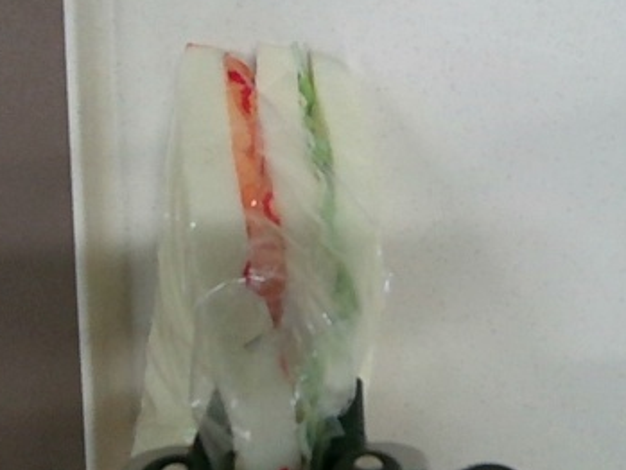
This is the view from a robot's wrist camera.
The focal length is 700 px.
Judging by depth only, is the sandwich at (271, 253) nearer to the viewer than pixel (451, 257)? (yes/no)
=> yes
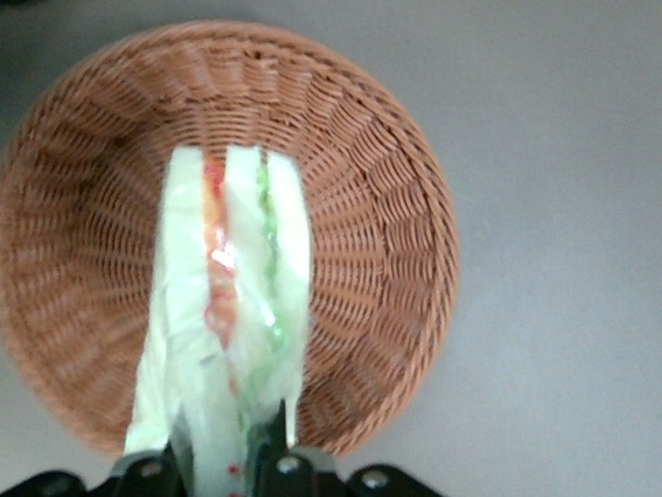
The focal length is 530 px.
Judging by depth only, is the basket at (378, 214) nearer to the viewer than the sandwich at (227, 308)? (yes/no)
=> no
